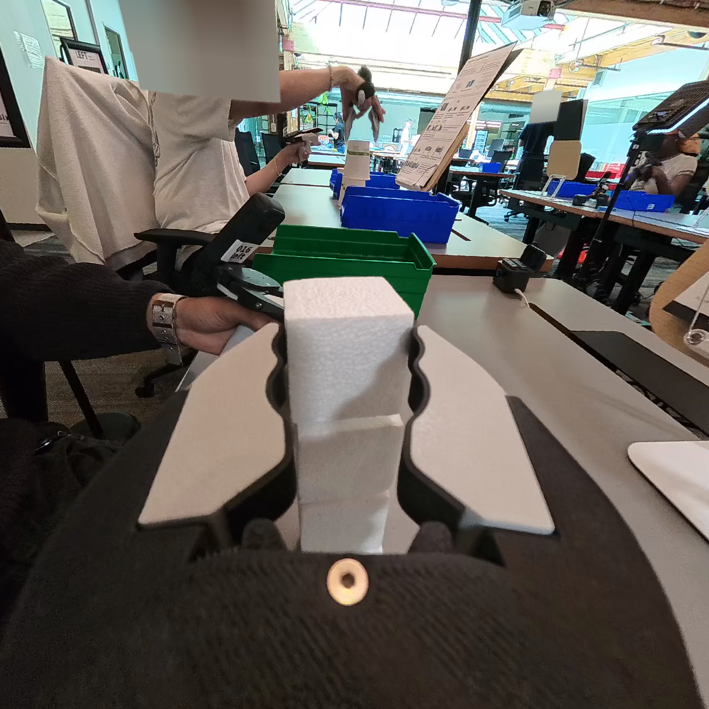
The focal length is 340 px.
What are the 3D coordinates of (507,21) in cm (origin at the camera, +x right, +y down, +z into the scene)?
(214.2, -469.4, 472.0)

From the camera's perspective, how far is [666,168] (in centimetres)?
235.3

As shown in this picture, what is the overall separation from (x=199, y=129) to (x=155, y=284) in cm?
76.3

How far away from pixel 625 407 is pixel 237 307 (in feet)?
1.551

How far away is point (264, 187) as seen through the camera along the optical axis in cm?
124.4

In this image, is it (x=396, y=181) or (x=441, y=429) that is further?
(x=396, y=181)

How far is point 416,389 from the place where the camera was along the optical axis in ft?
0.340

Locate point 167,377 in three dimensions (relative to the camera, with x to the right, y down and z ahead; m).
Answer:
(-0.846, 0.102, 1.516)

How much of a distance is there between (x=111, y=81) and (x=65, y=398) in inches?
45.23

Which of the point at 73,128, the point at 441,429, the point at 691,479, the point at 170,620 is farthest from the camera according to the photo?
the point at 73,128

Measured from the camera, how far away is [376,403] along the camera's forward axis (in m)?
0.145

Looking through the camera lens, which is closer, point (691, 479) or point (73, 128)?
point (691, 479)

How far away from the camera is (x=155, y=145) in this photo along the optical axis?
96.7 centimetres

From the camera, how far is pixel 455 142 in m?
1.057

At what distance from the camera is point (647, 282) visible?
10.052ft

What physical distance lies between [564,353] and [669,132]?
173.9 cm

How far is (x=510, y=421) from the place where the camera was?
8.6 centimetres

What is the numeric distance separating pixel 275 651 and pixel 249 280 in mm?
340

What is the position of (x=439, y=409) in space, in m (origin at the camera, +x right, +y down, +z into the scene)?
(0.022, 0.014, 0.089)

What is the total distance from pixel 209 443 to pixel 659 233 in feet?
7.312

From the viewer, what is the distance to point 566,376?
1.545 feet

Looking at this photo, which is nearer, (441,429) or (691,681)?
(691,681)

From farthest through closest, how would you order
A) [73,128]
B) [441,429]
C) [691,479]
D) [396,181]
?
[396,181], [73,128], [691,479], [441,429]
